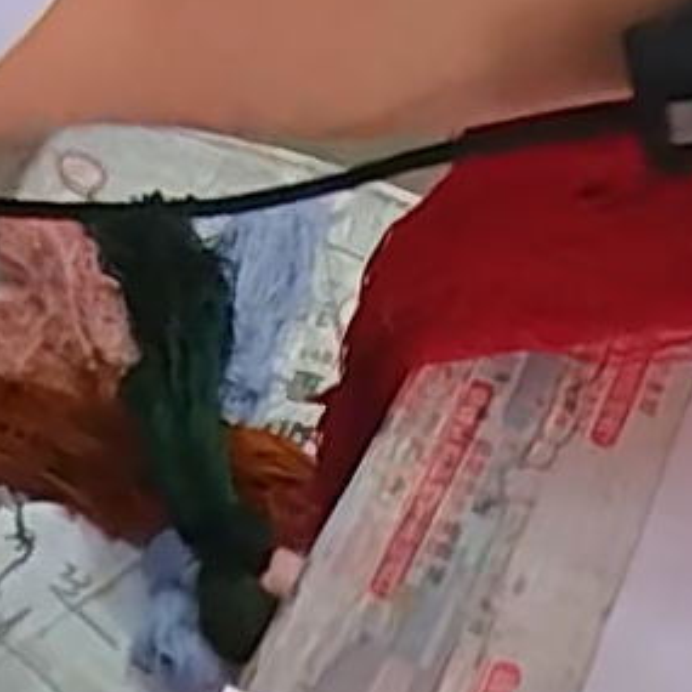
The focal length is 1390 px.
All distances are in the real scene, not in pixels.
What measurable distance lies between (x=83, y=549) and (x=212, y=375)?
6.49 inches

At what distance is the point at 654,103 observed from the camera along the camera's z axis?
0.966 feet

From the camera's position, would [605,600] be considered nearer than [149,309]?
Yes

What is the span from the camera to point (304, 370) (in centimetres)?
118.8

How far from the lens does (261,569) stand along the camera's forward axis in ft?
3.261

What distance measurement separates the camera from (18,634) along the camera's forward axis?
1.047m

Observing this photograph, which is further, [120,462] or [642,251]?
[120,462]

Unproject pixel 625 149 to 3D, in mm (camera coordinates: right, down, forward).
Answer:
(80, -56, 391)

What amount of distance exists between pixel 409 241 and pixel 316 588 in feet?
0.400

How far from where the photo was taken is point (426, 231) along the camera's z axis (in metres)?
0.444

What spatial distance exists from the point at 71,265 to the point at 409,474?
2.708 ft

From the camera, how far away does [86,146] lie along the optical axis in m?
1.307

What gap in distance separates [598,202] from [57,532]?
2.513 ft

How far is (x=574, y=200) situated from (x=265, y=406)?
30.19 inches

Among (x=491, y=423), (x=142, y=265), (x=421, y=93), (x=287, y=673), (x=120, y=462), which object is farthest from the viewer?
(x=142, y=265)

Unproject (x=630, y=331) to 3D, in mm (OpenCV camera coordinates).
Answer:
(82, -4, 395)

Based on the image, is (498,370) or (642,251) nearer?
(642,251)

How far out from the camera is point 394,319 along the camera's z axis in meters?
0.446

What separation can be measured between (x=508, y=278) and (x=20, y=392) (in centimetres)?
77.3

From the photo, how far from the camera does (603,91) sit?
0.312 metres

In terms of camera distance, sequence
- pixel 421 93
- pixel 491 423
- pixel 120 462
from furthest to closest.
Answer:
pixel 120 462 > pixel 491 423 > pixel 421 93

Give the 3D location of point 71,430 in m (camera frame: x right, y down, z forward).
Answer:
(-0.210, 0.065, 1.089)

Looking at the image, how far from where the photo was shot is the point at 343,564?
0.392 meters
